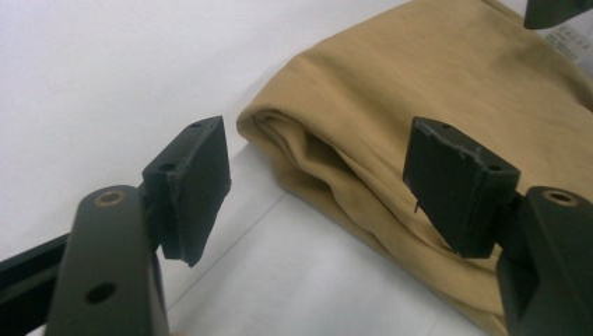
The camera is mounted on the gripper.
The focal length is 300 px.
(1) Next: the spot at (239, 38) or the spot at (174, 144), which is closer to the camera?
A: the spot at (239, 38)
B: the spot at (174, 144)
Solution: B
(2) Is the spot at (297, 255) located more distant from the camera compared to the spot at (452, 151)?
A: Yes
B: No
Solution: A
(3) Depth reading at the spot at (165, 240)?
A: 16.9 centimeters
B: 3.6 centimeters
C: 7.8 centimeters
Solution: C
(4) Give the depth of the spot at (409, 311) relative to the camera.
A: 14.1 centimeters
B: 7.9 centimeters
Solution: A
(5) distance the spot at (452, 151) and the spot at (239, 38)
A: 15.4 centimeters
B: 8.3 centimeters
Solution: A
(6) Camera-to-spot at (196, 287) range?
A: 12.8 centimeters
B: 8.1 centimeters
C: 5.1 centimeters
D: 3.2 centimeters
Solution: A
